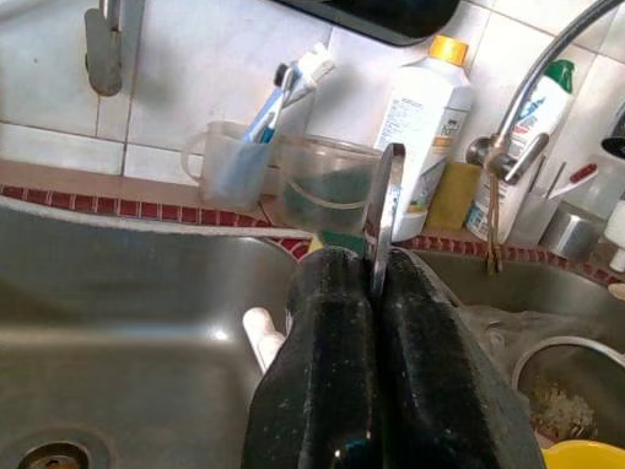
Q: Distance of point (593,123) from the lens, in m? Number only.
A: 0.708
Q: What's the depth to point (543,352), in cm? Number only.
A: 60.8
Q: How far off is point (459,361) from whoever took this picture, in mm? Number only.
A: 63
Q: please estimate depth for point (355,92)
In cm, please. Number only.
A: 57.2
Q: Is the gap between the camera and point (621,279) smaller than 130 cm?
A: Yes.
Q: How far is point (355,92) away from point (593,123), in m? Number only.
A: 0.387
